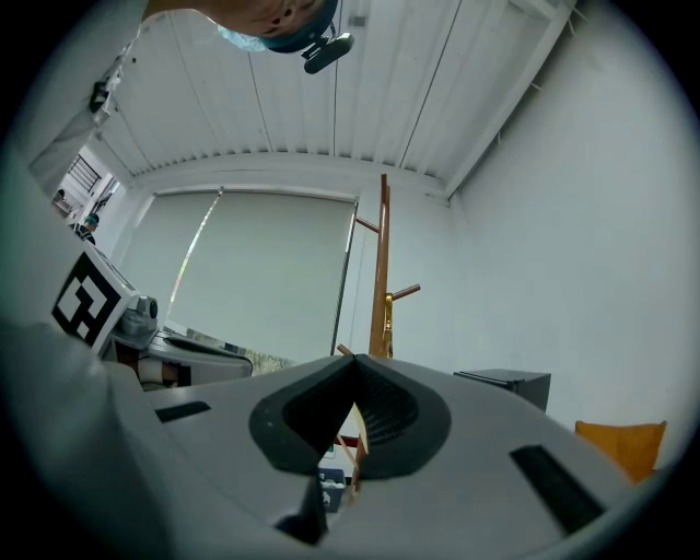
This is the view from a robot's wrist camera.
(1) Report the depth value at the stand at pixel (x=383, y=268). Give it in cm. No need to be exact.
Solution: 43 centimetres
(2) how about the surface at (x=482, y=313), is it farther than 200 centimetres from the camera
Solution: no
(3) Which is the more faraway one, the surface at (x=270, y=171) or the surface at (x=256, y=307)?
Solution: the surface at (x=270, y=171)
(4) Is the surface at (x=423, y=194) more than 100 centimetres from where the picture was taken?
Solution: yes
(5) Tell me the distance from the camera to the surface at (x=458, y=240). Give it in cm. No need to be exact.
Solution: 143 centimetres
